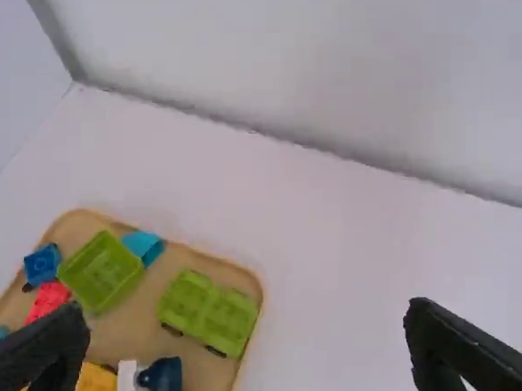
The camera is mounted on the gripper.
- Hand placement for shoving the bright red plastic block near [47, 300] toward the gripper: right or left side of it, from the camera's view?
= left
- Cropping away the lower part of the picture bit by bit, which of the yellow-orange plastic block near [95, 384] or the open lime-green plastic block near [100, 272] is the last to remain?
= the open lime-green plastic block
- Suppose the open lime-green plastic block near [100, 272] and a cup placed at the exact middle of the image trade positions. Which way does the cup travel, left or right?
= left
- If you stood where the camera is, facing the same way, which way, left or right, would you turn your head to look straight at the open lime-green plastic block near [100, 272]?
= left
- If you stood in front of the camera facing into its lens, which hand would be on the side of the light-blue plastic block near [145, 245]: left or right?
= right
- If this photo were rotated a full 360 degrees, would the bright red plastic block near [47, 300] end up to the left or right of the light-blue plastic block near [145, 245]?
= left
